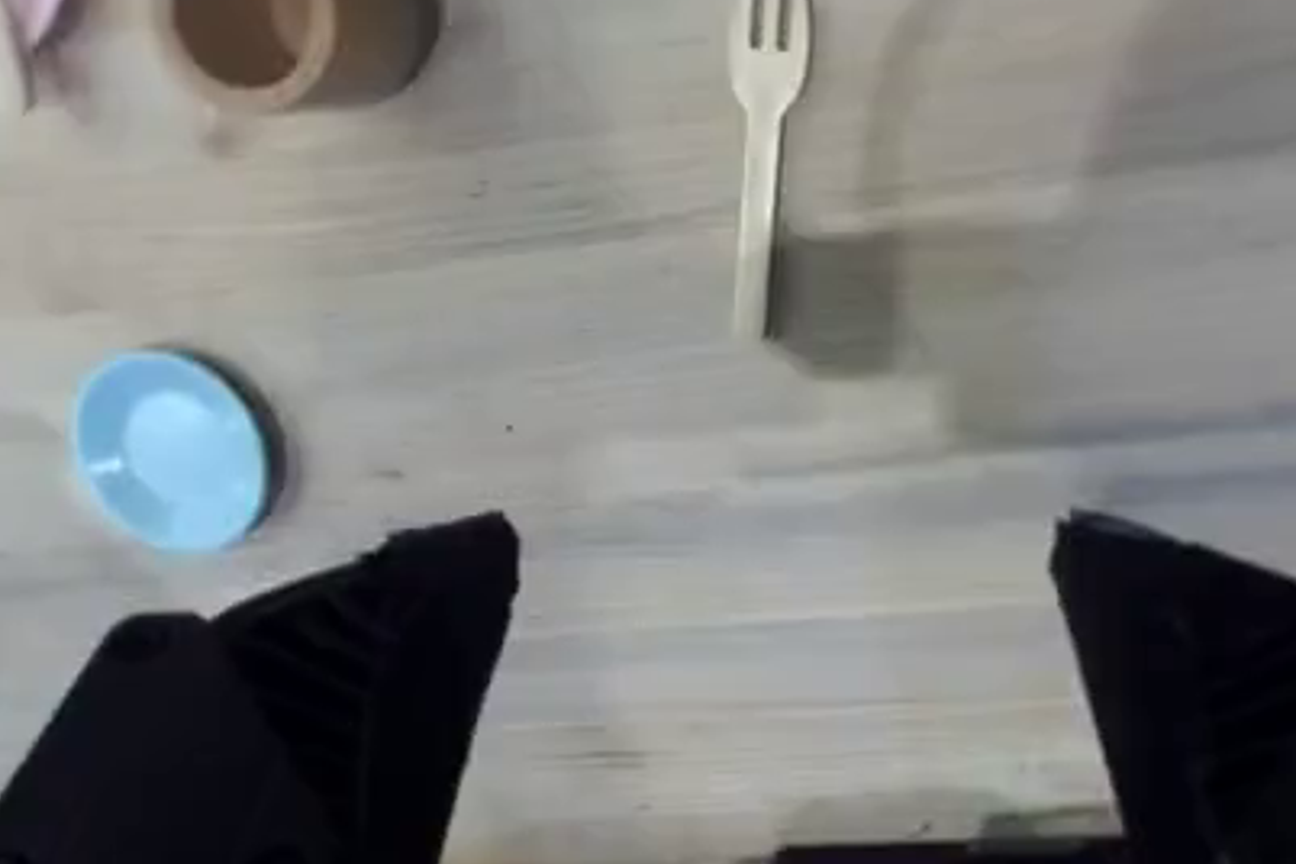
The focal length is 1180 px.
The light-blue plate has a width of 8 centimetres.
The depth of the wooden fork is 38 centimetres.
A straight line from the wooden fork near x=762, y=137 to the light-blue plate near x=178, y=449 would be 25 centimetres long.
